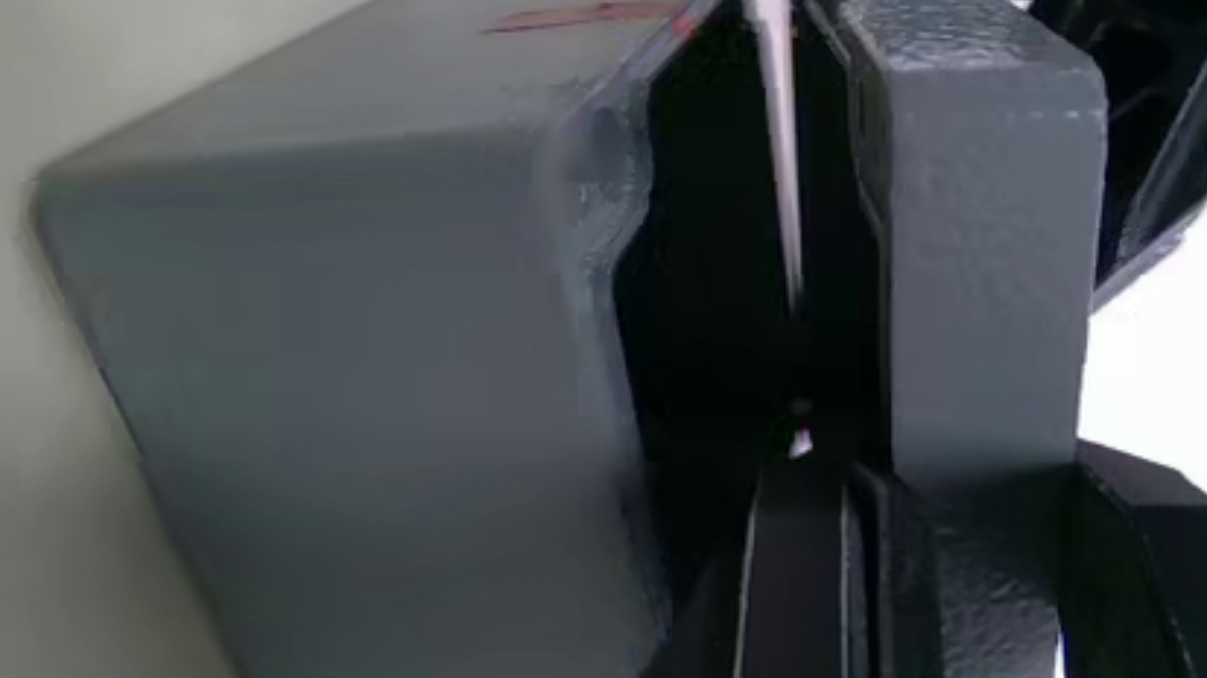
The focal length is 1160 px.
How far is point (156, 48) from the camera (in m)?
0.101
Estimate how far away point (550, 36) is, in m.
0.101
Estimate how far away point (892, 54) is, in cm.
8.0
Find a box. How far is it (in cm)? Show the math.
Pixel: (387, 445)
Edges: (121, 411), (1079, 363)
Span in the image = sqrt((1079 - 121)**2 + (411 - 363)**2) = 959 px
Physical span ~ 7.2 cm
Depth = focal length * physical span / span in the image = 1160 * 7.2 / 959 = 8.7 cm
